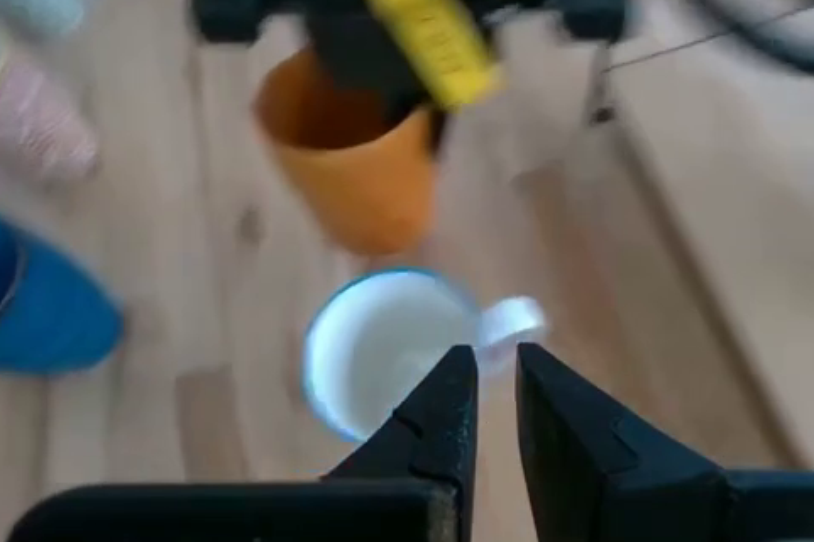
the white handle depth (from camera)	260 millimetres
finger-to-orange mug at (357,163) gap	166 millimetres
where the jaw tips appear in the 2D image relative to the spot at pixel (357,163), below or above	below
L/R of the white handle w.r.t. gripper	right
